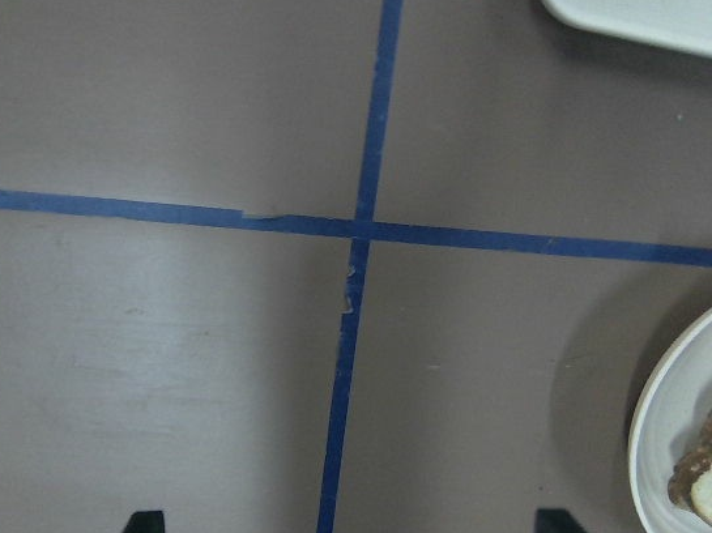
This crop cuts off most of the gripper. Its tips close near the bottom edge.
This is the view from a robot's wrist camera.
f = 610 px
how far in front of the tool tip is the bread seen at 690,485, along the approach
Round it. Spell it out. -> eighteen centimetres
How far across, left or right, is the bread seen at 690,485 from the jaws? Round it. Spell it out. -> twenty-one centimetres right
